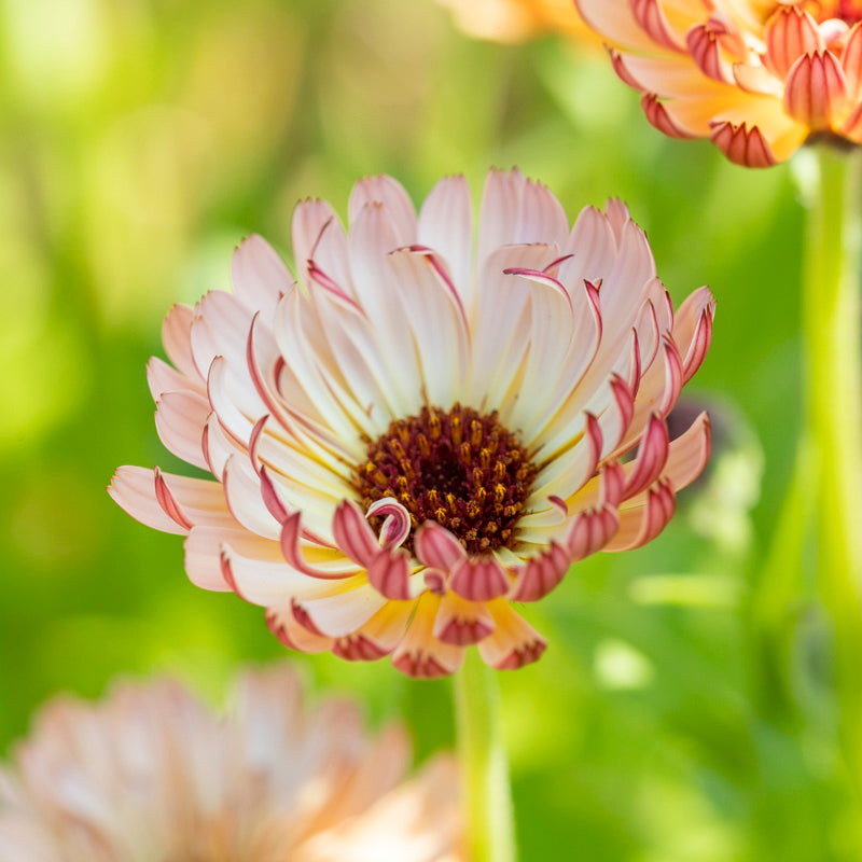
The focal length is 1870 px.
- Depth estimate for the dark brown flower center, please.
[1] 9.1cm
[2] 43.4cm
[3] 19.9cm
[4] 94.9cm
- [3] 19.9cm
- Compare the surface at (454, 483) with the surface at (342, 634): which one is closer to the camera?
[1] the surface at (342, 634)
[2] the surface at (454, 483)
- [1] the surface at (342, 634)
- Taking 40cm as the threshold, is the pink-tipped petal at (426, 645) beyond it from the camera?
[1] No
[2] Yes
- [1] No
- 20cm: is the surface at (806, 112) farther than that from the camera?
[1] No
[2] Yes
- [1] No
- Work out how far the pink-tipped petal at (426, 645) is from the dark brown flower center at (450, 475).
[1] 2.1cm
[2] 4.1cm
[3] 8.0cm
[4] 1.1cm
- [2] 4.1cm
